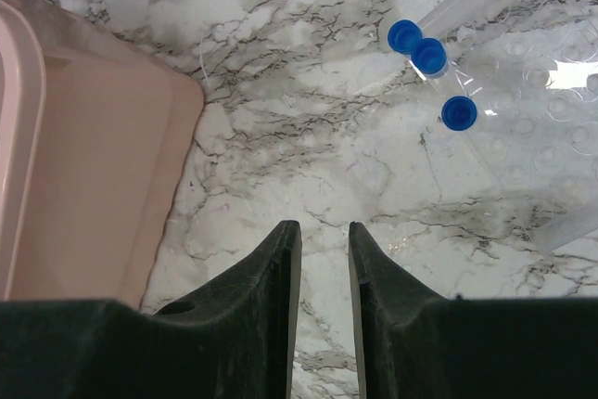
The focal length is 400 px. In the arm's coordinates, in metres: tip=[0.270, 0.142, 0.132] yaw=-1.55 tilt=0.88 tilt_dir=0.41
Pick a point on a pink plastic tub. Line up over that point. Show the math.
Pink plastic tub: at (56, 215)
Going straight down, the gripper lands at: (408, 193)
Gap right in the picture: about -0.171 m
Gap up in the picture: about -0.006 m
Picture right, in the arm's axes = (cos(yaw), sin(yaw)) = (cos(-1.55), sin(-1.55)) = (0.021, -1.000)
Picture up, in the arm's axes = (-sin(yaw), cos(yaw)) = (1.000, 0.021)
Move = gap right * picture right + gap up * picture up = -0.171 * (0.021, -1.000) + (-0.006) * (1.000, 0.021) = (-0.010, 0.171) m
New position = tip + move = (0.270, 0.142) + (-0.010, 0.171) = (0.260, 0.313) m
Length of the move = sqrt((-0.010)^2 + 0.171^2) = 0.171 m
Already lined up (within 0.02 m)? 0.171 >= 0.02, so no
